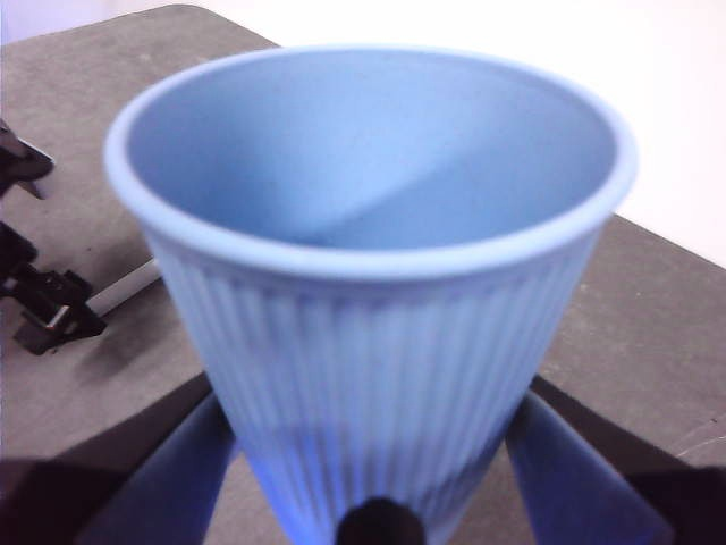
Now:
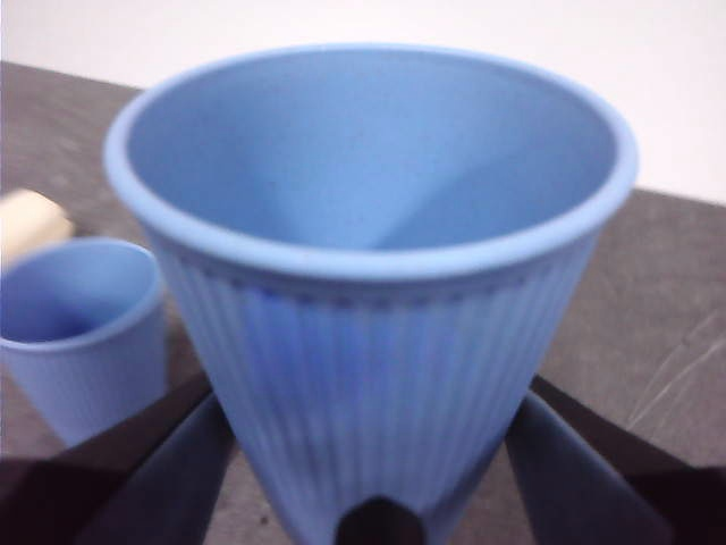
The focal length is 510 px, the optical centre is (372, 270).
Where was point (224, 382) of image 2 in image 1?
on the gripper
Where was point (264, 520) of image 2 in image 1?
hidden
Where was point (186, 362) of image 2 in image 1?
hidden
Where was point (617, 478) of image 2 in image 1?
on the gripper
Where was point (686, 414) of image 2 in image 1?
hidden
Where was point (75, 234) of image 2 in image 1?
hidden
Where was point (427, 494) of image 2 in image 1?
moved
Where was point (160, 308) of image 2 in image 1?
hidden
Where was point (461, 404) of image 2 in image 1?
moved
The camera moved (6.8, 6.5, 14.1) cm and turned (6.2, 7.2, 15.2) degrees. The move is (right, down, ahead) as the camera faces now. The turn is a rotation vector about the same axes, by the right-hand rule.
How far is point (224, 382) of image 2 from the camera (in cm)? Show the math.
Match in image 1: it moves with the camera, so can't triangulate
Estimated depth ~ 7.7 cm
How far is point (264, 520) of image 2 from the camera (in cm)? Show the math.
Match in image 1: hidden, so can't triangulate
Estimated depth ~ 27.5 cm
